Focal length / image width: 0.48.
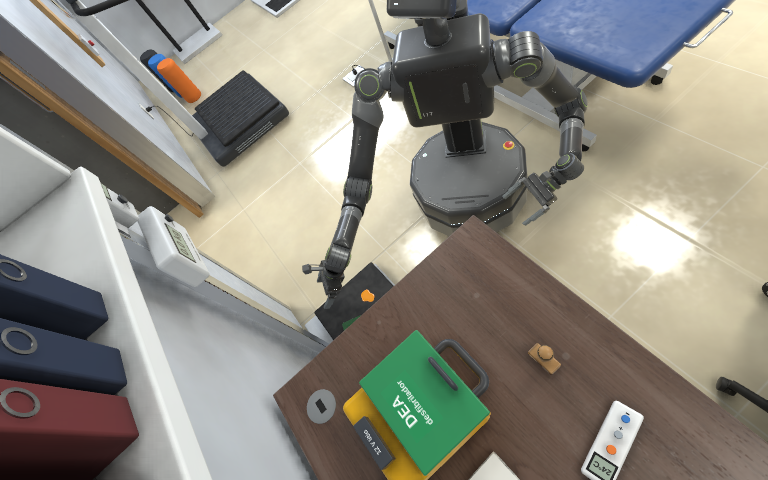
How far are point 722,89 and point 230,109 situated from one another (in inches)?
110.35

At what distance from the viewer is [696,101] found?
179.8 cm

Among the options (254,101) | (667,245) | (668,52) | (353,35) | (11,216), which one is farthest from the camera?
(353,35)

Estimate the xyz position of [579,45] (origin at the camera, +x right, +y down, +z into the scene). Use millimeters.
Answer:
(730, -726, 1436)

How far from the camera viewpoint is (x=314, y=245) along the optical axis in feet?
6.815

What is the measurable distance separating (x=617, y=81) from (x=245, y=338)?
152.1cm

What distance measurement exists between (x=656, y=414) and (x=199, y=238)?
2356 millimetres

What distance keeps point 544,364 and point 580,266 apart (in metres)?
0.952

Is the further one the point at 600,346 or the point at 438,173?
the point at 438,173

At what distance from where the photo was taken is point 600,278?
5.116ft

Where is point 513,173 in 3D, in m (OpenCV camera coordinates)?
(0.542, -0.278, 1.609)

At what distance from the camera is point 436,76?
1.143 metres

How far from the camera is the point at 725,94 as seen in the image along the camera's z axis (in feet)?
5.809

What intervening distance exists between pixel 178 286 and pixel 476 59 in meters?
1.029

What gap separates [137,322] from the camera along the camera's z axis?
25.3 cm

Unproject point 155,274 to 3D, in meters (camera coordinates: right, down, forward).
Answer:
(-0.576, 0.087, 0.969)

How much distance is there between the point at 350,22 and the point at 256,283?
2.178 meters

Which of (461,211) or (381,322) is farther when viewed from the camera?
(461,211)

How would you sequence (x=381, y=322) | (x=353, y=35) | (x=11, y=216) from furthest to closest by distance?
(x=353, y=35) → (x=381, y=322) → (x=11, y=216)

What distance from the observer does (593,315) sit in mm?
832

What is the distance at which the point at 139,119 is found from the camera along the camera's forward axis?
229.7 centimetres

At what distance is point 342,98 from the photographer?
2589 mm

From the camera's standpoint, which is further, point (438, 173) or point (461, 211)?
point (438, 173)
